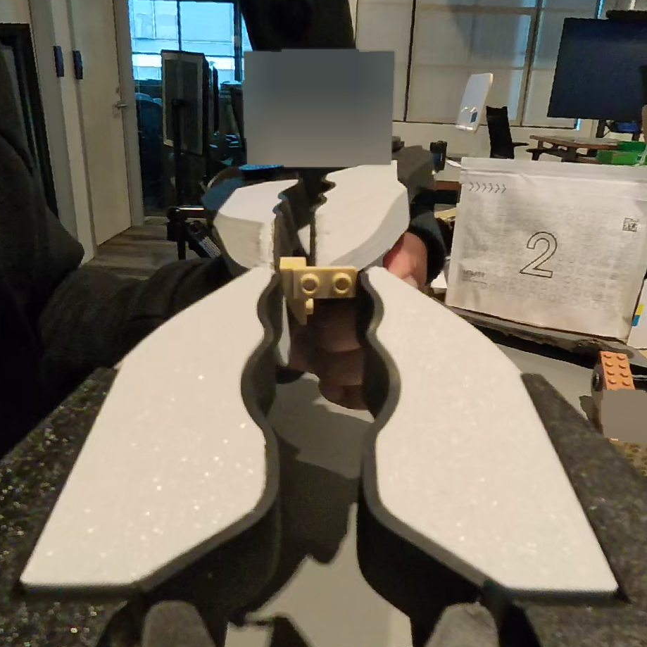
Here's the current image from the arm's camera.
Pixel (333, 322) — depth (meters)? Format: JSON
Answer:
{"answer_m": 0.229}
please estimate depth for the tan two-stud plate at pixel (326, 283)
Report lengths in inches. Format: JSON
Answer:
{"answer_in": 5.6}
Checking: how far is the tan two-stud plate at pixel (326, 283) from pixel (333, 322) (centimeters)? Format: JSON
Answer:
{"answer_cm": 8.8}
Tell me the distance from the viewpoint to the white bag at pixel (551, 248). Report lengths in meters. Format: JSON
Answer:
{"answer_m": 0.496}
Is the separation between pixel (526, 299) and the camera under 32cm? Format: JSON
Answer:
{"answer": false}
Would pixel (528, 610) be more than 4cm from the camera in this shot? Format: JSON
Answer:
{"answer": true}
